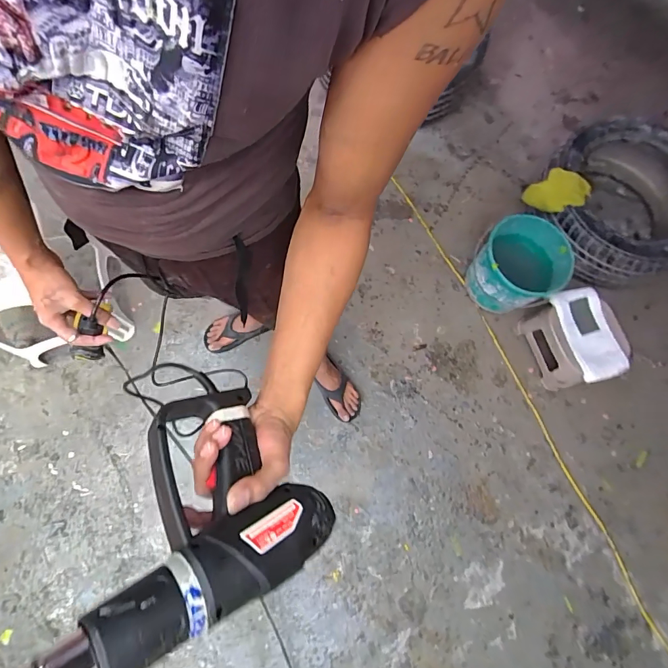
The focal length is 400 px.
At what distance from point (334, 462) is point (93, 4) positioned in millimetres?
1273

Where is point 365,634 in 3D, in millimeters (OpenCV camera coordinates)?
(96, 902, 1198)

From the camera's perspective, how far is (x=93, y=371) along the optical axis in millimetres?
1378

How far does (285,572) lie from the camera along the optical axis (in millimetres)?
330

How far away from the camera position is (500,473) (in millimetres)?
1326

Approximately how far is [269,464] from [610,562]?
1384mm

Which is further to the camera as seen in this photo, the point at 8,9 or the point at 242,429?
the point at 242,429

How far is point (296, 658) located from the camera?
1.18m

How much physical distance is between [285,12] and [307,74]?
0.124ft

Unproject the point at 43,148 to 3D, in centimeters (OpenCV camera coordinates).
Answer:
(-22.7, -14.5, 31.2)

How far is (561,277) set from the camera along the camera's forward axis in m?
1.27

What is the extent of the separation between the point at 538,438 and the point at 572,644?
0.59 m

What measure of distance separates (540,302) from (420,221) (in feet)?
1.81

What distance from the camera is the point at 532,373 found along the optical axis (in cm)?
145.3

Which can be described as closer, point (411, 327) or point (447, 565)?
point (447, 565)

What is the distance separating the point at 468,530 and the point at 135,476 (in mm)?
1091

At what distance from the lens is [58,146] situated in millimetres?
313

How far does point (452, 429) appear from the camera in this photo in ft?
4.48

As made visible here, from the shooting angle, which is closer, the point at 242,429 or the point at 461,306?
the point at 242,429

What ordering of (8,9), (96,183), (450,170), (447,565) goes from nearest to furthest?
(8,9)
(96,183)
(447,565)
(450,170)

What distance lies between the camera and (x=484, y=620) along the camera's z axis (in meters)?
1.21

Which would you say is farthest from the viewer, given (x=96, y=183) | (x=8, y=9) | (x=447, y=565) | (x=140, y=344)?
(x=140, y=344)

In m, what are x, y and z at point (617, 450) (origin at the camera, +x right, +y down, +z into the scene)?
(0.994, 0.407, 1.398)
